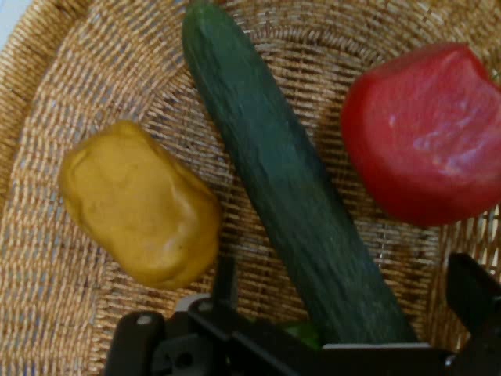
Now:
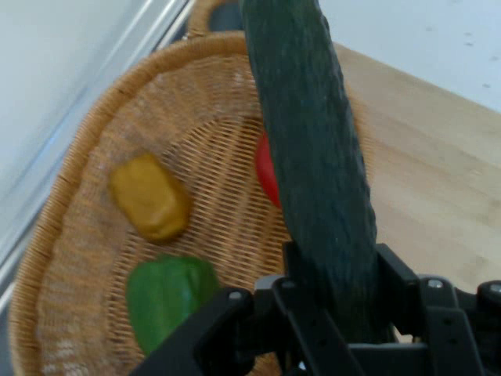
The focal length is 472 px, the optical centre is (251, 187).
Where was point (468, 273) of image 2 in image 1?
out of view
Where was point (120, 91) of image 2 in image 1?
[57, 6]
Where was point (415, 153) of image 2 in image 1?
out of view
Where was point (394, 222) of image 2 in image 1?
out of view
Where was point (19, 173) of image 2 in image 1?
out of view
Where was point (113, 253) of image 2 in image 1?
[88, 294]
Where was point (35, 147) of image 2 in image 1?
out of view
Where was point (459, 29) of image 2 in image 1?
out of view
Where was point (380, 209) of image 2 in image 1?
out of view
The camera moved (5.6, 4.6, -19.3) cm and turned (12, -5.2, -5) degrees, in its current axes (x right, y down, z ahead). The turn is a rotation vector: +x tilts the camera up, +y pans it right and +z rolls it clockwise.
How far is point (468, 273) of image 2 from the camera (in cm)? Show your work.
In image 1: out of view, so can't triangulate
Depth by eye ≈ 38.1 cm
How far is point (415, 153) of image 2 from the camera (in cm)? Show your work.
In image 1: out of view, so can't triangulate
Depth by eye ≈ 42.3 cm
